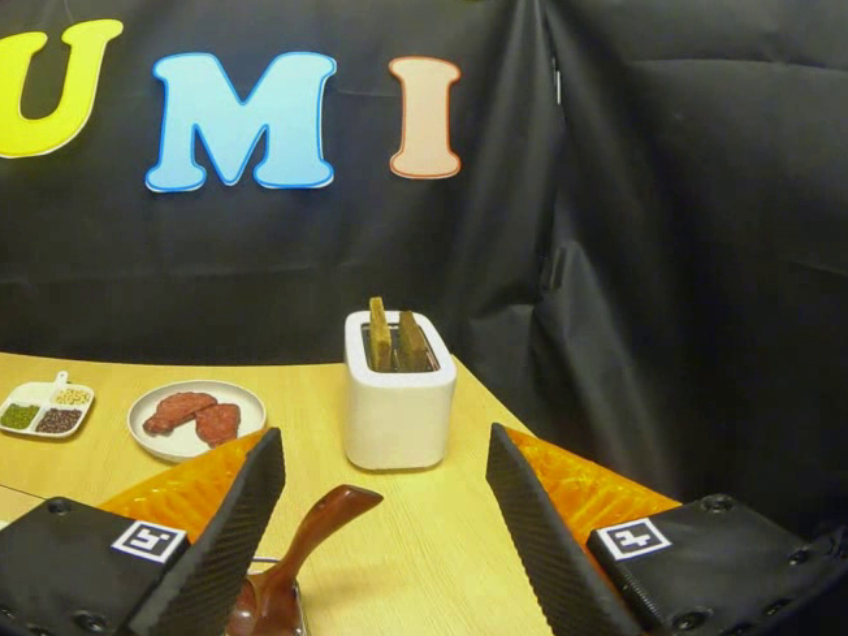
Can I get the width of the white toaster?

roughly 11.1 cm

